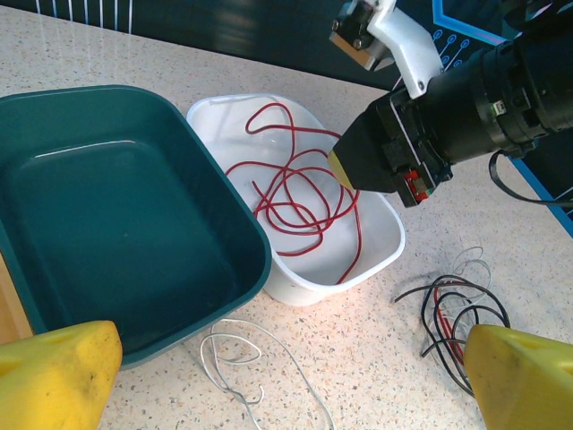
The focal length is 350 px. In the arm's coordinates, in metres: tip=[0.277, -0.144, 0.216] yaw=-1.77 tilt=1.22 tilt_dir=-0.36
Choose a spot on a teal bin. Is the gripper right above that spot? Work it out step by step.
Teal bin: at (126, 228)
Where the gripper would land: below the picture
Offset right in the picture ≈ -0.079 m
Offset up in the picture ≈ 0.159 m
Picture right, in the arm's axes = (cos(yaw), sin(yaw)) = (cos(-1.77), sin(-1.77)) = (-0.198, -0.980)
Picture up, in the arm's axes = (-sin(yaw), cos(yaw)) = (0.980, -0.198)
Move = offset right · picture right + offset up · picture up = -0.079 · (-0.198, -0.980) + 0.159 · (0.980, -0.198) = (0.171, 0.046) m
Goal = tip + move = (0.277, -0.144) + (0.171, 0.046) = (0.448, -0.098) m
Distance to move = √(0.171² + 0.046²) = 0.177 m
Lined up (within 0.02 m)? 0.177 ≥ 0.02, so no
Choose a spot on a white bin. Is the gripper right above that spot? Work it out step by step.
White bin: at (226, 111)
Where the gripper would land: below the picture
Offset right in the picture ≈ -0.019 m
Offset up in the picture ≈ 0.312 m
Picture right, in the arm's axes = (cos(yaw), sin(yaw)) = (cos(-1.77), sin(-1.77)) = (-0.198, -0.980)
Picture up, in the arm's axes = (-sin(yaw), cos(yaw)) = (0.980, -0.198)
Move = offset right · picture right + offset up · picture up = -0.019 · (-0.198, -0.980) + 0.312 · (0.980, -0.198) = (0.310, -0.043) m
Goal = tip + move = (0.277, -0.144) + (0.310, -0.043) = (0.587, -0.187) m
Distance to move = √(0.310² + (-0.043)²) = 0.313 m
Lined up (within 0.02 m)? 0.313 ≥ 0.02, so no
